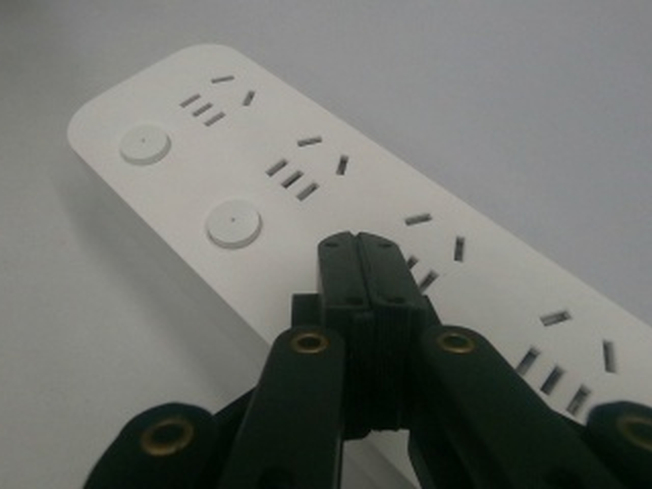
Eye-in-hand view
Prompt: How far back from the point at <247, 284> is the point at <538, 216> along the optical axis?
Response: approx. 5.4 centimeters

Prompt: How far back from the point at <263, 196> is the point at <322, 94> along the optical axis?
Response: approx. 7.0 centimeters

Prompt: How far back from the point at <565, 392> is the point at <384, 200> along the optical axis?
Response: approx. 2.6 centimeters

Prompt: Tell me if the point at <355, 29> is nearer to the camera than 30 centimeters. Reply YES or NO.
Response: YES

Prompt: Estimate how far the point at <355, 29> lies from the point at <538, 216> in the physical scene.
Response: approx. 12.9 centimeters

